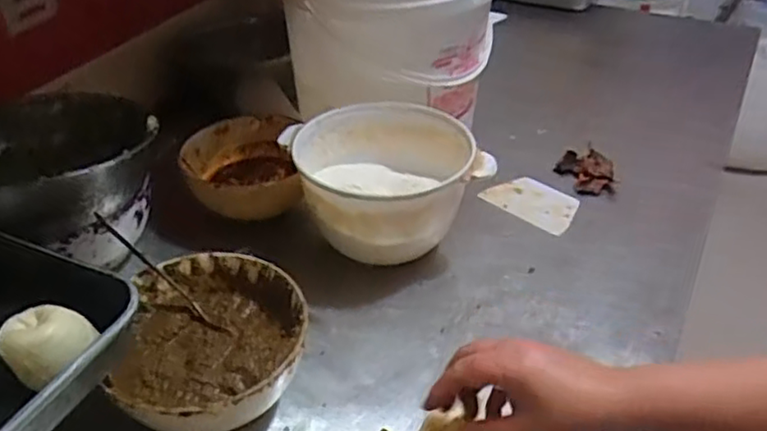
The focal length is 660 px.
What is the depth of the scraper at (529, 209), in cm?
79.8
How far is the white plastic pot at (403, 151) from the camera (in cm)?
71.0
